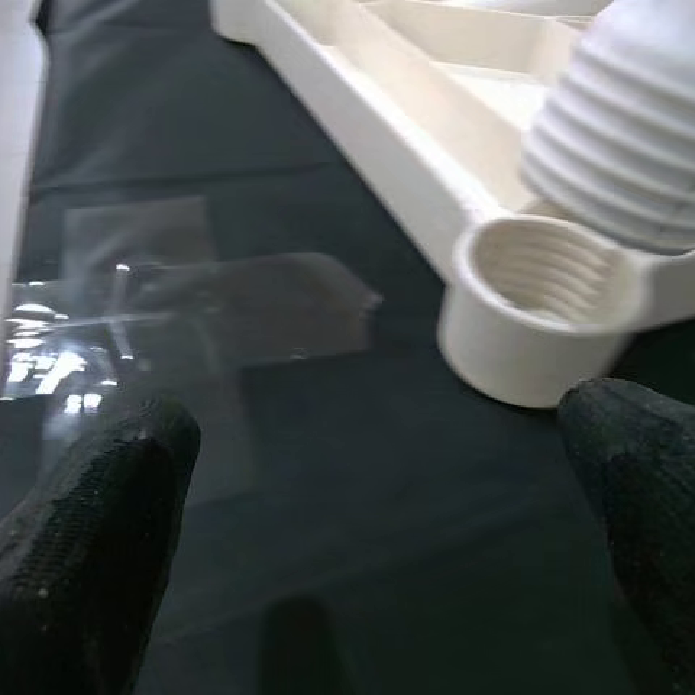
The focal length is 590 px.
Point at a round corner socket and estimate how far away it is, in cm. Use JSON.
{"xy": [546, 297], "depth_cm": 17.8}
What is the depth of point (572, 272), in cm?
16.7
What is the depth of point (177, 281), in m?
0.199
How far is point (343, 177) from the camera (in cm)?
25.8
